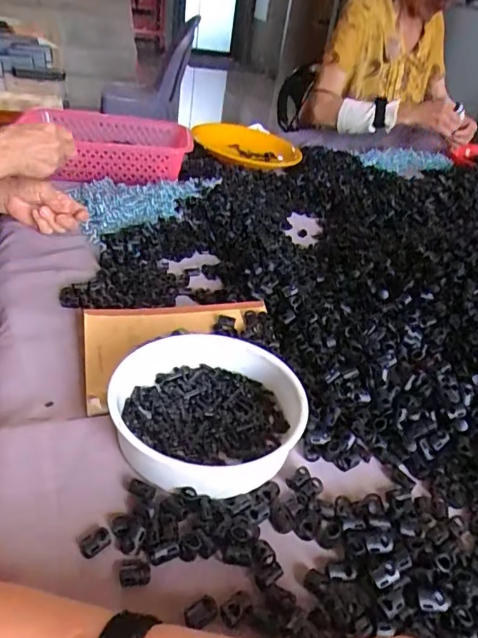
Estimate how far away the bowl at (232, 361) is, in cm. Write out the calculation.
Opposite edges: (108, 411), (309, 411)
Real size: about 17.5 cm
Apparent size = 309 - 108 = 201 px
Focal length: about 500 px
Depth = focal length * real size / apparent size = 500 * 17.5 / 201 = 43.5 cm
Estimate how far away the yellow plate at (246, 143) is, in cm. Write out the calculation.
Opposite edges: (191, 133), (302, 157)
Real size: about 25.0 cm
Apparent size = sqrt((302 - 191)^2 + (157 - 133)^2) = 114 px
Depth = focal length * real size / apparent size = 500 * 25.0 / 114 = 109.6 cm
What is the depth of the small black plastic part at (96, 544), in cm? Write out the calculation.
Opposite edges: (80, 551), (108, 531)
Real size: about 2.4 cm
Apparent size = sqrt((108 - 80)^2 + (551 - 531)^2) = 34 px
Depth = focal length * real size / apparent size = 500 * 2.4 / 34 = 35.3 cm
